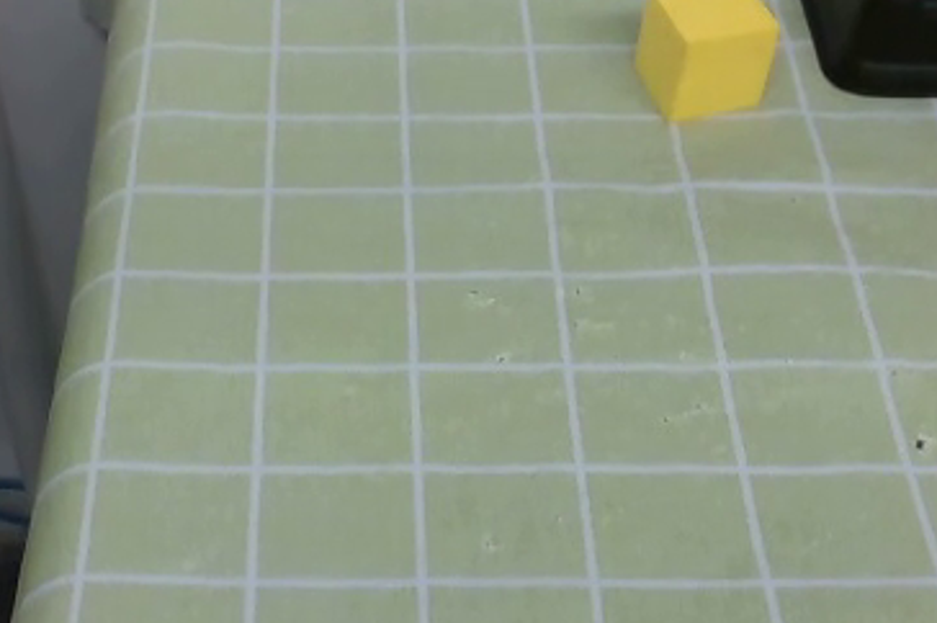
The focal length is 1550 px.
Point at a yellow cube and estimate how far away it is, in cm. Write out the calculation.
Position in the image: (706, 52)
Endpoints: (637, 57), (774, 34)
Size in the image = sqrt((774 - 637)^2 + (57 - 34)^2) = 139 px
True size: about 5.2 cm
Depth = focal length * true size / size in the image = 1550 * 5.2 / 139 = 58.0 cm
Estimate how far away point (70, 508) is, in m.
0.47
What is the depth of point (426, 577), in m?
0.45
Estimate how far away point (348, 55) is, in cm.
62.1
